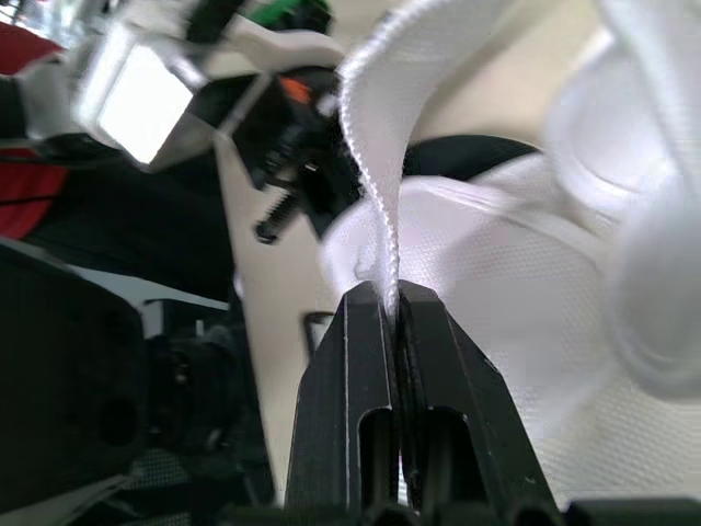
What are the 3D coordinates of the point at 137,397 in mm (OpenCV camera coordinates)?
(-145, 86, 286)

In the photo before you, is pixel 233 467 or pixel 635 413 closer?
pixel 635 413

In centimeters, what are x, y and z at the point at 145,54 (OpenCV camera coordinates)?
(-5.5, -5.7, 11.1)

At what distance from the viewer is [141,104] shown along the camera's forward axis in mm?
119

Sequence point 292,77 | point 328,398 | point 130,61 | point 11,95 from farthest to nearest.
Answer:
point 11,95 → point 292,77 → point 130,61 → point 328,398

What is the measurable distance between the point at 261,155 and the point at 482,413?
0.130 m

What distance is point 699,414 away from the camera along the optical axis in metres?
0.119

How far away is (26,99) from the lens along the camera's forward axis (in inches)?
11.57

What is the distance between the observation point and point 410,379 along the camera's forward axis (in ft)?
0.221

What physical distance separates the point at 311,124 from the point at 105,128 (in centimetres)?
6.6

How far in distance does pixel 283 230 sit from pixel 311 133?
0.233 ft

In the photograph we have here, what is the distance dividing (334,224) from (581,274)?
9.1 cm

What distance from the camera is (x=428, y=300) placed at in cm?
7.8

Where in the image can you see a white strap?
(372,132)

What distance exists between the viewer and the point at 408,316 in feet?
0.246

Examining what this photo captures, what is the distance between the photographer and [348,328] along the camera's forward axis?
2.82 inches

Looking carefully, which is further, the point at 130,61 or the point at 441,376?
the point at 130,61

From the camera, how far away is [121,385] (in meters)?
0.277
